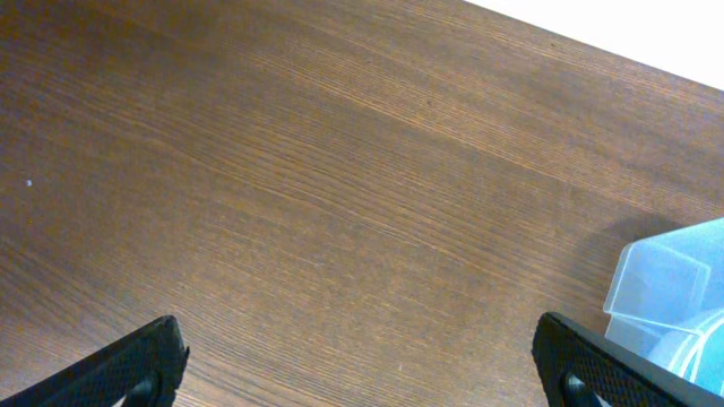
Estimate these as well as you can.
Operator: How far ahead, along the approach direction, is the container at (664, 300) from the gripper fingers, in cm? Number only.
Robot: 16.9
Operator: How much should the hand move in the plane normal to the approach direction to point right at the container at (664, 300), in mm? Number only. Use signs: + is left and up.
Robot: -254, -135
